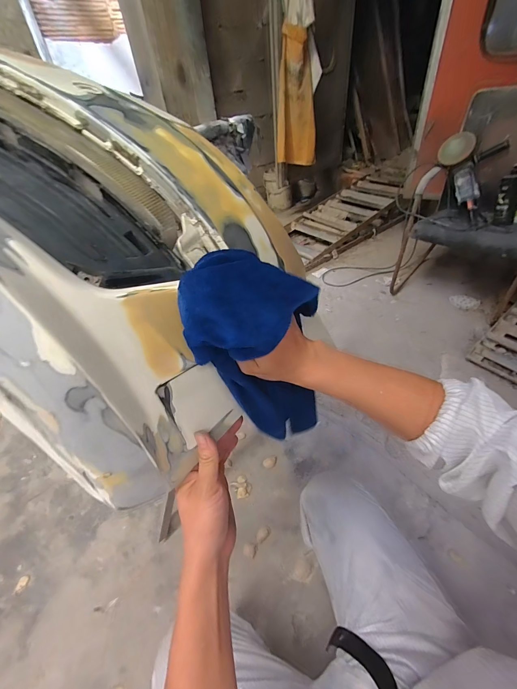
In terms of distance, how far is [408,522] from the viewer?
0.904 metres

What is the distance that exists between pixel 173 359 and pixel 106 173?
198 millimetres

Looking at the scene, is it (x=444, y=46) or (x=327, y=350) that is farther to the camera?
(x=444, y=46)

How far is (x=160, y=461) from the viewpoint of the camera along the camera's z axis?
0.960 feet

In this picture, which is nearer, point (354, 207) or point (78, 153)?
point (78, 153)

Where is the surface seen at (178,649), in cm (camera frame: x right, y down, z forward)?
(-7.4, 28.1, 27.3)

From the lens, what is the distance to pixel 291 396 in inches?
17.71

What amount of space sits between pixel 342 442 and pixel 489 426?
813 mm

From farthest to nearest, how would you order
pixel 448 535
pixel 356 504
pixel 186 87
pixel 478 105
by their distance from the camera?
pixel 186 87, pixel 478 105, pixel 448 535, pixel 356 504

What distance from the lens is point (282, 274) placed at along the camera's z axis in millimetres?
322

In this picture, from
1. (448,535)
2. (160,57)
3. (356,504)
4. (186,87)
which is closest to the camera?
(356,504)

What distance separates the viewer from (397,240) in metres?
2.123

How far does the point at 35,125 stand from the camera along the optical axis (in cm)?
29.4

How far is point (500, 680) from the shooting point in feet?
0.858

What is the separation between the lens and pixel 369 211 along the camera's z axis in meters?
2.222

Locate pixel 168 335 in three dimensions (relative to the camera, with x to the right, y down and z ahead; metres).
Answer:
(-0.086, -0.009, 0.281)

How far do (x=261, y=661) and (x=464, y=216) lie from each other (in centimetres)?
180.7

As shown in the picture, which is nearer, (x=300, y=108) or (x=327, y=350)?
(x=327, y=350)

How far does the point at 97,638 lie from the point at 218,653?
727 mm

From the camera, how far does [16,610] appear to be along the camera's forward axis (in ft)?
2.605

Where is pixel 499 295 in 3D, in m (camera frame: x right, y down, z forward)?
(1.223, -0.248, 1.501)

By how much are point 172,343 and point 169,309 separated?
0.108ft

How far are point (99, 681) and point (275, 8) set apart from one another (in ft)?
10.265
